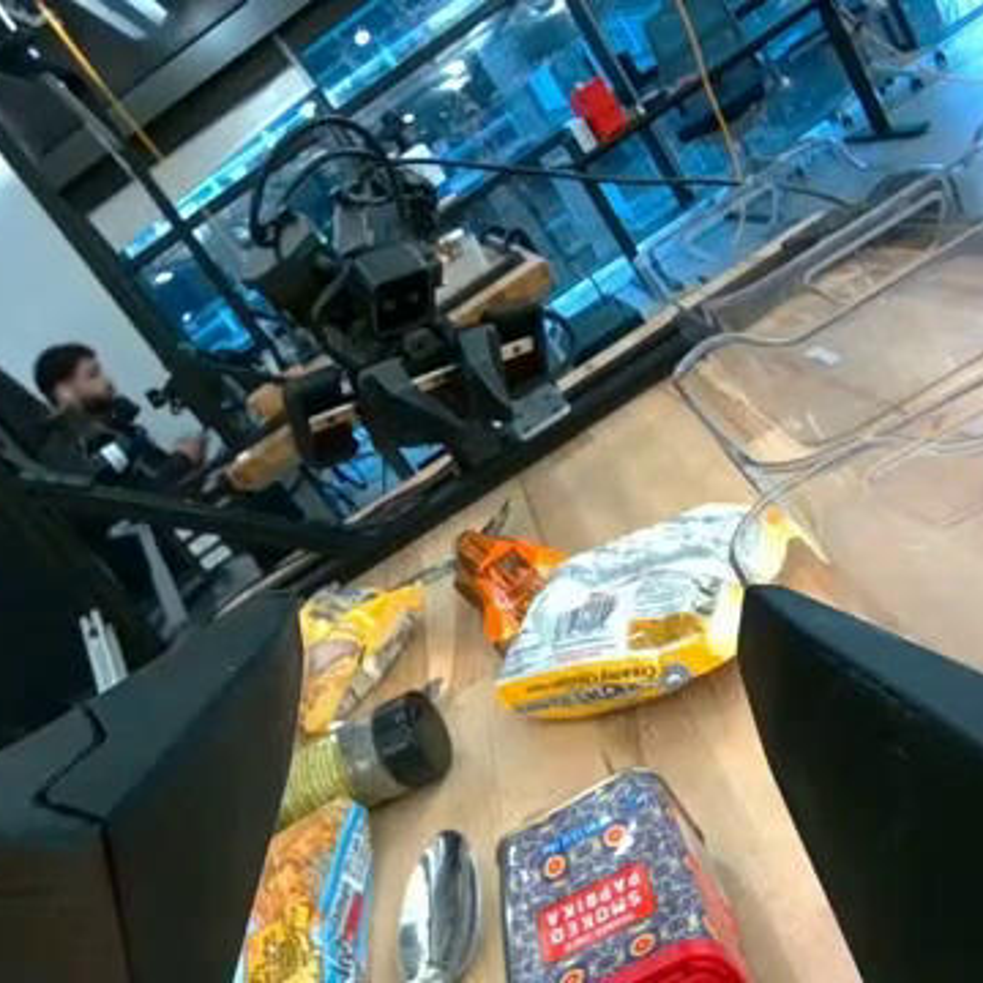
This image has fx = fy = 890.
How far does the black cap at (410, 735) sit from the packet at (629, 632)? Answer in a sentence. My estimate is 125 millimeters.
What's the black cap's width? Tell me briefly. Looks like 37 millimeters.
